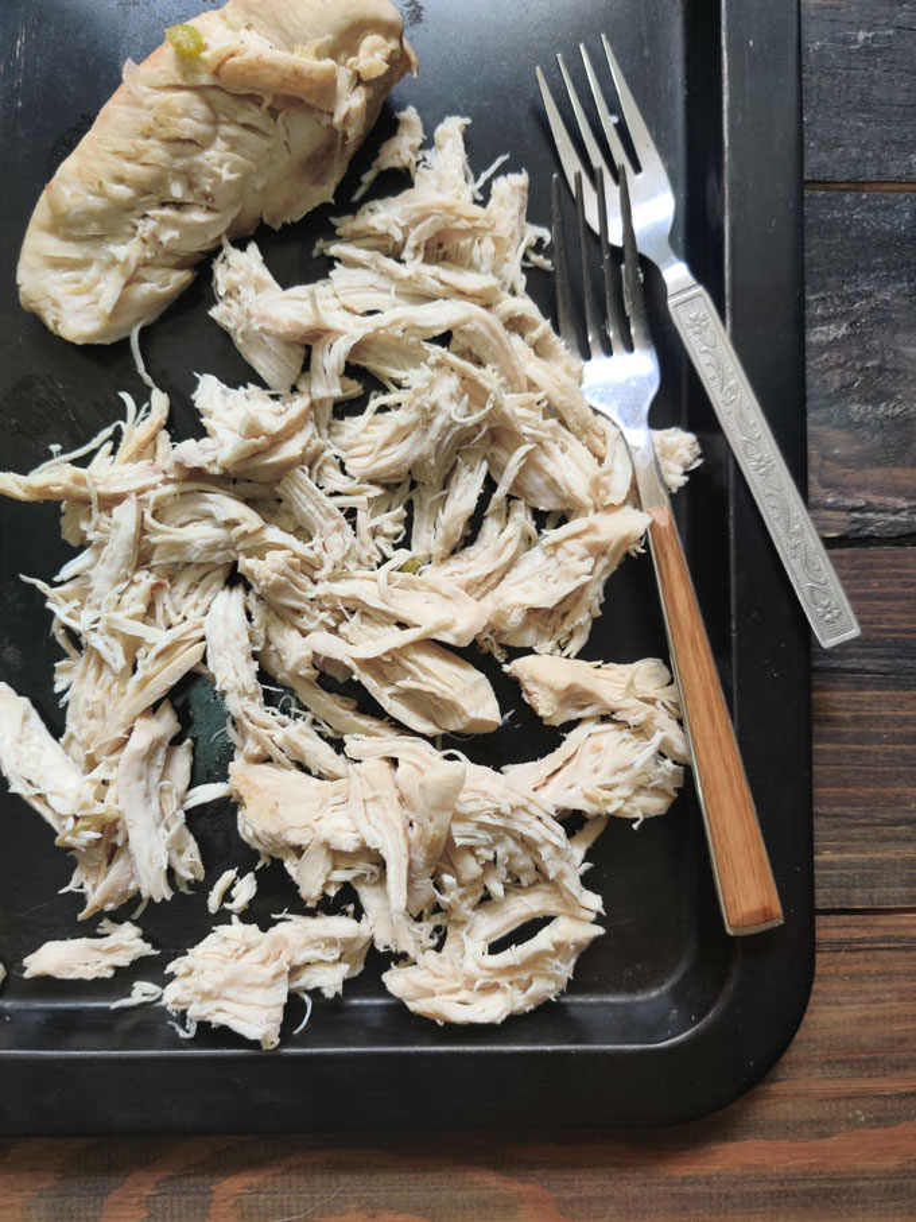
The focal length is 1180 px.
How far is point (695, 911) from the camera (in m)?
0.32
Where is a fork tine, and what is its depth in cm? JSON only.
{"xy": [610, 279], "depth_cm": 31.3}
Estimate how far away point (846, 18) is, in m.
0.32
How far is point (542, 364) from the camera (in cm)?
31.5
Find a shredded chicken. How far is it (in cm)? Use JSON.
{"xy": [262, 970], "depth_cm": 30.0}
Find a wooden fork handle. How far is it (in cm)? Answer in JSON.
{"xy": [711, 748], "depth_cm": 29.8}
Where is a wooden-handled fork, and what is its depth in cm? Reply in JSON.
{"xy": [682, 613], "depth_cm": 30.2}
